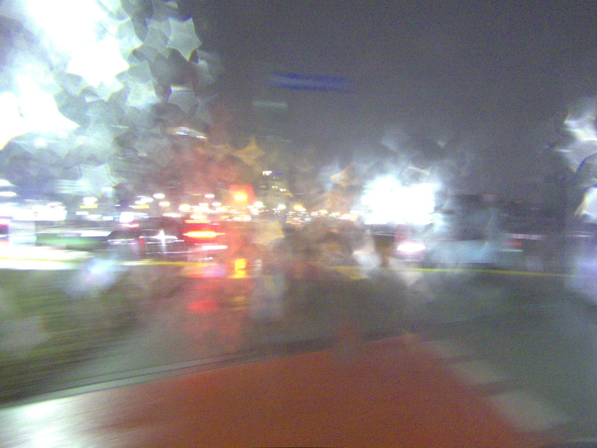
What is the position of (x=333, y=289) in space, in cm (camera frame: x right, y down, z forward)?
(70, 127, 744)

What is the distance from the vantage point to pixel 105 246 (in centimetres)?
1315

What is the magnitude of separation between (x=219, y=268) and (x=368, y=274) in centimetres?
394

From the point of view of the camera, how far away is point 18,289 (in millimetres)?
6051

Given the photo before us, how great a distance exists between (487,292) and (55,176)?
3702 centimetres

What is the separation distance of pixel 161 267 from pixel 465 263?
9.28 metres

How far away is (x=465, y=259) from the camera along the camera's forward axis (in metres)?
12.5

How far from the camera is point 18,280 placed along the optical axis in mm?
6764

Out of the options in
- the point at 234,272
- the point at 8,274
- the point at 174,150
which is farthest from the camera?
the point at 174,150

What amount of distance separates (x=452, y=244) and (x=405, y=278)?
516cm

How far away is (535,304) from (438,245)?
6568 mm

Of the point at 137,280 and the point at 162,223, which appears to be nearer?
the point at 137,280

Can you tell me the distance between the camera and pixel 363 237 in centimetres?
1870

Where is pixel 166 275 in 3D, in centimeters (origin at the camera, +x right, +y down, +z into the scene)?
(-288, 108, 803)

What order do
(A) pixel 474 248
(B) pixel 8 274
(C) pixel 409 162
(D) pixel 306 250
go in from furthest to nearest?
1. (D) pixel 306 250
2. (A) pixel 474 248
3. (C) pixel 409 162
4. (B) pixel 8 274

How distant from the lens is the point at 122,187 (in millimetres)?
17549

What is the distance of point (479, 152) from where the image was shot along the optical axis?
60.8 ft

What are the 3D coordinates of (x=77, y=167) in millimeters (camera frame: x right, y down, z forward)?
(-20231, -4987, 33668)

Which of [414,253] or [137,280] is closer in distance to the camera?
[137,280]

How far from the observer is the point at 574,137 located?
7.75 m

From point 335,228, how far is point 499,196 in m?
8.29

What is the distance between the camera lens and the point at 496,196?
18.4 metres

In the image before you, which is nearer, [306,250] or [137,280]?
[137,280]
